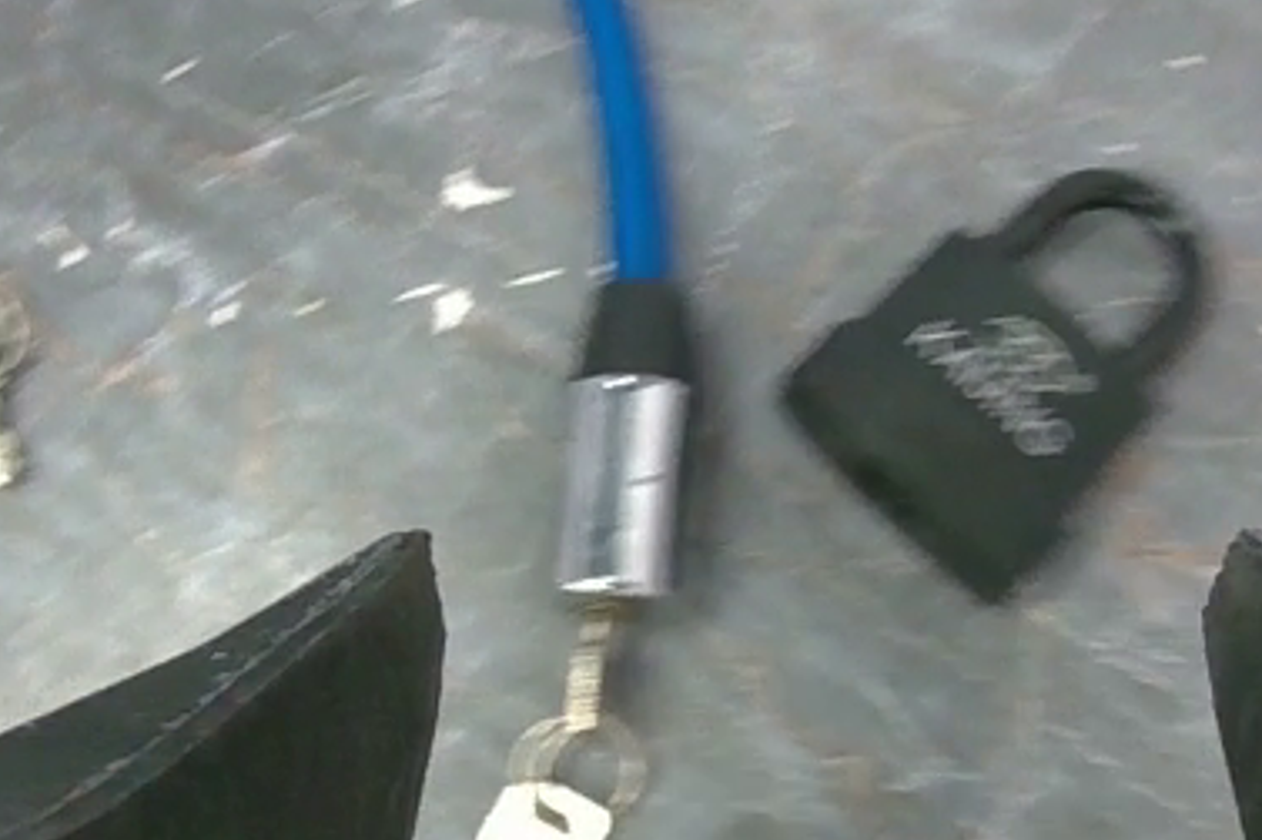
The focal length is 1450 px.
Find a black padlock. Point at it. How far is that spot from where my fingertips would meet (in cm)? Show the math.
Where the fingertips would meet: at (824, 559), depth ≈ 15.0 cm
Black padlock: at (969, 406), depth ≈ 25.8 cm
Ahead = object depth - fingertip depth = 25.8 - 15.0 = 10.8 cm
Right of the fingertips ≈ 2.5 cm
Down from the fingertips ≈ -1.5 cm
Total distance = sqrt(ahead^2 + right^2 + down^2) = sqrt(10.8^2 + 2.5^2 + (-1.5)^2) = 11.2 cm
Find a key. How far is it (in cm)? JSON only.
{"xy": [547, 828], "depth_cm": 25.4}
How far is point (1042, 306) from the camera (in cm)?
26.8
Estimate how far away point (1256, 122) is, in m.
0.313
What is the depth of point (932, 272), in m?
0.270
